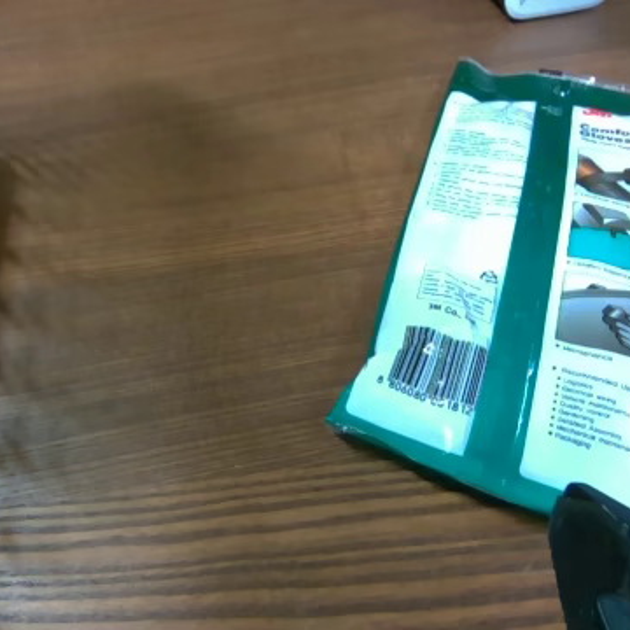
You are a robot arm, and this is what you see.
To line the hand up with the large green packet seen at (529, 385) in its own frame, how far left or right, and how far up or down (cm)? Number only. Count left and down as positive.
(-10.6, 5.2)
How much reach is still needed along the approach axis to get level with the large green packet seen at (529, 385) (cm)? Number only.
12.1
